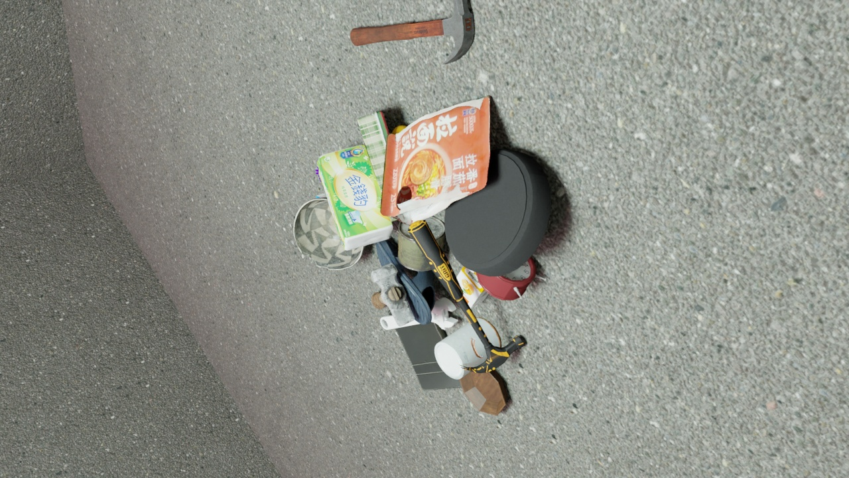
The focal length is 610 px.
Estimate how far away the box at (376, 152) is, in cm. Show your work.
Edges: (359, 118), (381, 187)
Physical span ~ 13.9 cm
Apparent span = sqrt((381 - 359)**2 + (187 - 118)**2) = 72 px
Depth = focal length * physical span / apparent span = 610 * 13.9 / 72 = 117.8 cm
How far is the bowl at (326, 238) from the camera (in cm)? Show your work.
Edges: (302, 204), (350, 267)
Physical span ~ 18.2 cm
Apparent span = sqrt((350 - 302)**2 + (267 - 204)**2) = 79 px
Depth = focal length * physical span / apparent span = 610 * 18.2 / 79 = 140.5 cm
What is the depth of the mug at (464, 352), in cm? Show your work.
Edges: (440, 368), (496, 329)
Physical span ~ 13.3 cm
Apparent span = sqrt((496 - 440)**2 + (368 - 329)**2) = 68 px
Depth = focal length * physical span / apparent span = 610 * 13.3 / 68 = 119.3 cm
